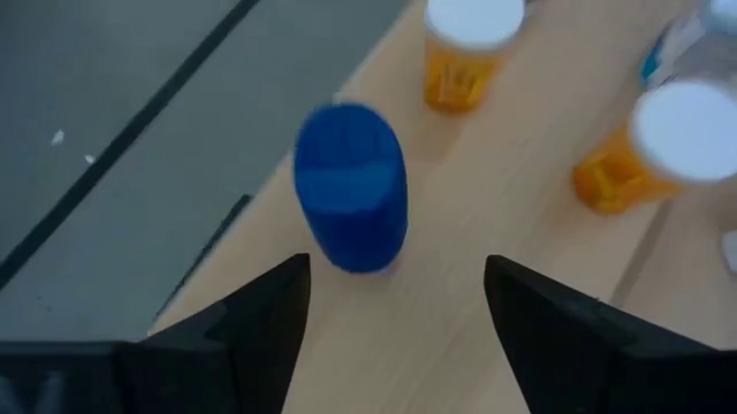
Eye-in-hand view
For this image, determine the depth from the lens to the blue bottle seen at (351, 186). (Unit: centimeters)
12.3cm

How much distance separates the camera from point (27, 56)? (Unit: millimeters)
1447mm

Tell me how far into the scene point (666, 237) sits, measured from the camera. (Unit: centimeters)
34.3cm

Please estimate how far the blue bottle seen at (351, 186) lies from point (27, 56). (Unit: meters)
1.975m

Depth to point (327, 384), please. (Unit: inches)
7.5in

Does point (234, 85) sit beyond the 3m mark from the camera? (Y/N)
N

